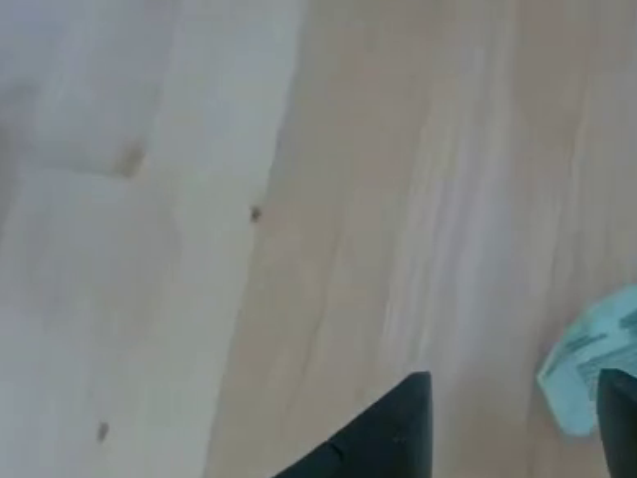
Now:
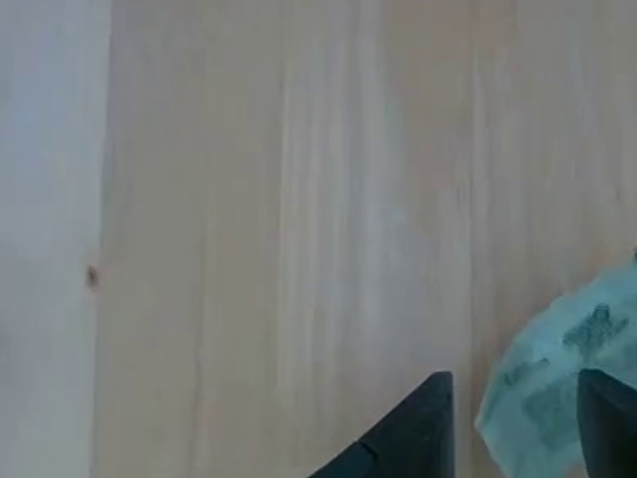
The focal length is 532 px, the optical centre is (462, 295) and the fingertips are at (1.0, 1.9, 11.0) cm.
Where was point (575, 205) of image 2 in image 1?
out of view
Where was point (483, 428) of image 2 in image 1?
[545, 381]
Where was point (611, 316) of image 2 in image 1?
out of view
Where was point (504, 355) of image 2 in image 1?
[571, 326]
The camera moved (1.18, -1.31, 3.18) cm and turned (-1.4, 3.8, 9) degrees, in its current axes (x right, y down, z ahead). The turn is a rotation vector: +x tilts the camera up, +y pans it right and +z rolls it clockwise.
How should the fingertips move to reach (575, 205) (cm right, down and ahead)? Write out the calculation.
Same point in image 1: out of view, so can't triangulate
Estimated depth ~ 12.1 cm
Right of the camera = (x - centre x) * depth / focal length = (575 - 462) * 12.1 / 532 = 2.6 cm
Down from the camera = (y - centre y) * depth / focal length = (205 - 295) * 12.1 / 532 = -2.0 cm
From the fingertips = (right, down, depth) - fingertips = (2.6, -2.0, 12.1) - (1.0, 1.9, 11.0) = (1.6, -3.9, 1.1) cm
Between the fingers? no
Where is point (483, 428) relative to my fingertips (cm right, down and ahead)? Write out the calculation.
Same point in image 1: (545, 381)
Lens distortion: small
Without the rotation = (545, 381) rotated by (1.4, -3.8, -9) degrees = (520, 356)
Disparity in y = 356 - 428 = -72 px
Pixels from centre = 356 - 295 = 61 px
Depth = (focal length * move down - pixels from centre * move ahead) / disparity = (532 * (-1.31) - 61 * 3.18) / (-72) = (-696.92 - 193.98) / (-72) = -890.9 / (-72) = 12.4 cm
Right of the camera = (x - centre x) * depth / focal length = (483 - 462) * 12.4 / 532 = 0.5 cm
Down from the camera = (y - centre y) * depth / focal length = (428 - 295) * 12.4 / 532 = 3.1 cm
From the fingertips = (right, down, depth) - fingertips = (0.5, 3.1, 12.4) - (1.0, 1.9, 11.0) = (-0.5, 1.2, 1.4) cm
Between the fingers? maybe
